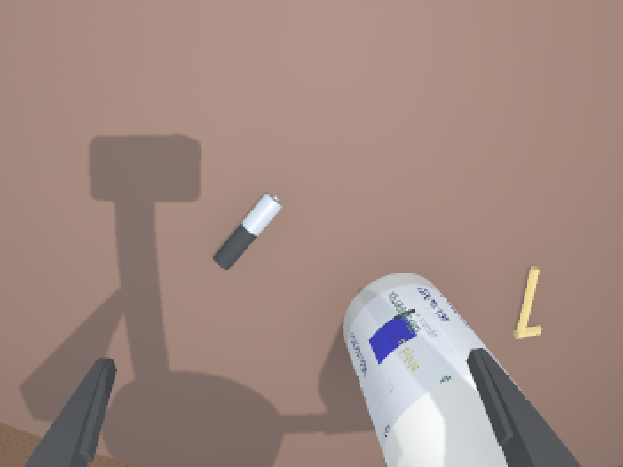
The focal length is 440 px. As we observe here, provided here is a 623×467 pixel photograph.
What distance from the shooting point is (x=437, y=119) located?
0.718 feet

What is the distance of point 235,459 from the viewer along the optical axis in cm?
27.9

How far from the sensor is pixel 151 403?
25.5 centimetres

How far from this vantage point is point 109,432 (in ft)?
0.85

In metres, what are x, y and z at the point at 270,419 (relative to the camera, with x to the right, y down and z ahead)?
(-0.023, 0.122, 0.269)

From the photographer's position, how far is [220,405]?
0.856 ft

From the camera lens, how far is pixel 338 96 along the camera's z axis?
0.21 meters

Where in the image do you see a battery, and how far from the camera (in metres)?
(247,231), 0.214 metres

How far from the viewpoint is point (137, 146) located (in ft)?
0.66

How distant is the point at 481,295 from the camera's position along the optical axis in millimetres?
259

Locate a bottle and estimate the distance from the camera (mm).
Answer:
(435,418), 144 mm

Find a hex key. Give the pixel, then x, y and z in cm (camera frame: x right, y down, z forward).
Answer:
[526, 308], at (14.0, 5.0, 26.1)

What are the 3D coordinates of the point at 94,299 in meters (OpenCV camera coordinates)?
(-0.121, 0.039, 0.226)
